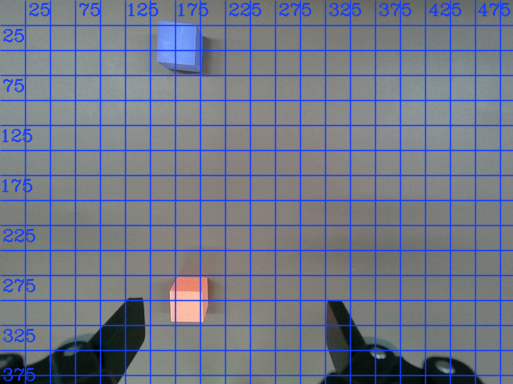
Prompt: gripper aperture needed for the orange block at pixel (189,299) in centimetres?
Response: 7.2 centimeters

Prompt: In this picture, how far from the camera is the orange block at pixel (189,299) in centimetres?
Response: 56.6 centimeters

